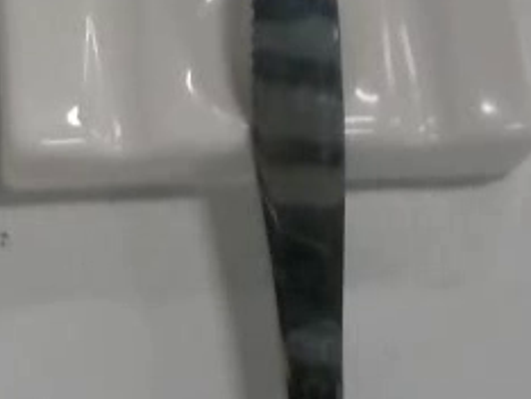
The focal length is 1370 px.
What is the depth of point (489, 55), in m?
0.265
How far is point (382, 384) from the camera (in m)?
0.271
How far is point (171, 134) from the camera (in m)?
0.258
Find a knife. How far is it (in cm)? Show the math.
Pixel: (298, 109)
Edge pixels: (266, 232), (343, 230)
Apparent size = sqrt((343 - 266)^2 + (232 - 230)^2) = 77 px
Physical size: about 1.4 cm
Distance = focal length * physical size / apparent size = 1370 * 1.4 / 77 = 24.9 cm
